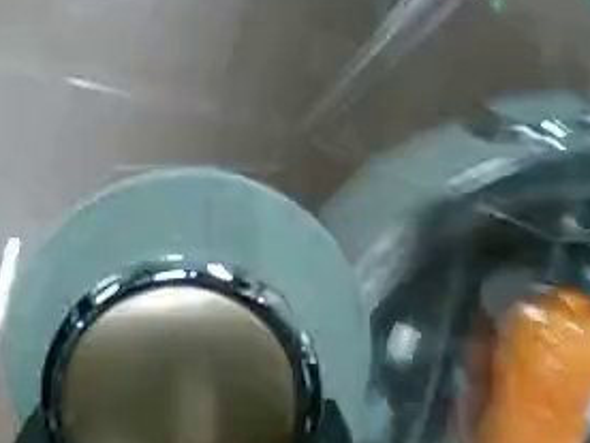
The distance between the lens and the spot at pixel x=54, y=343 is 5 in.
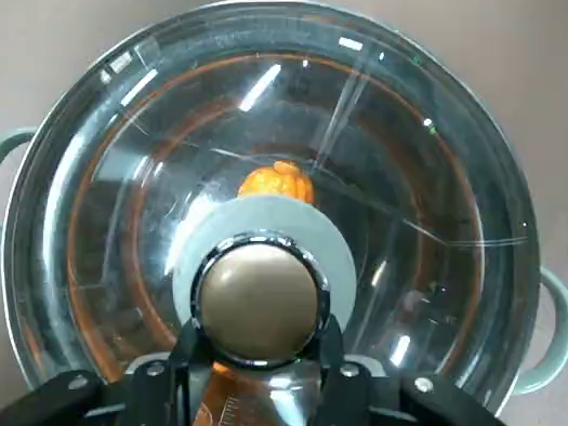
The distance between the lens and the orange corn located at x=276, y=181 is 9 in.
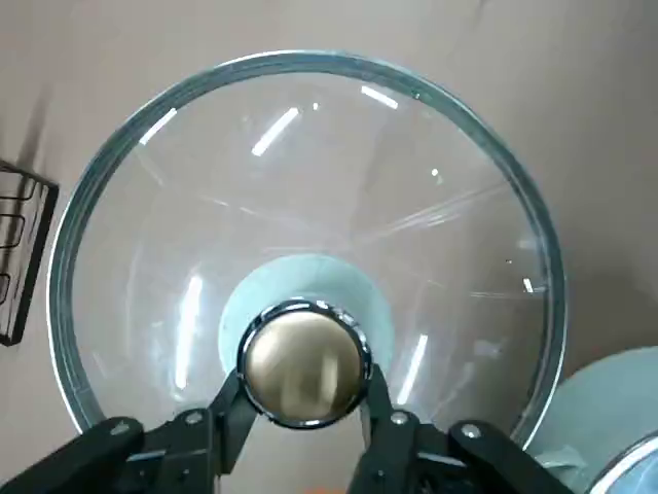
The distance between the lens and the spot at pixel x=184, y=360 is 8 in.
